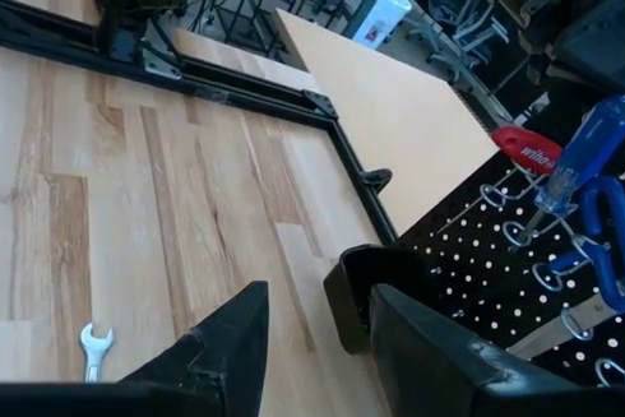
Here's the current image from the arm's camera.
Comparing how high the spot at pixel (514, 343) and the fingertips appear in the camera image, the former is lower.
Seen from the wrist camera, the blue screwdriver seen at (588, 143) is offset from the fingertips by 20.1 cm right.
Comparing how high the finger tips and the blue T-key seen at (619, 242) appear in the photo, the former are lower.
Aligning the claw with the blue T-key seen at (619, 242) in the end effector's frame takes 22.8 cm right and 5.3 cm down.
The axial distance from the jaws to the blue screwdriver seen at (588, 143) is 18.9 cm.
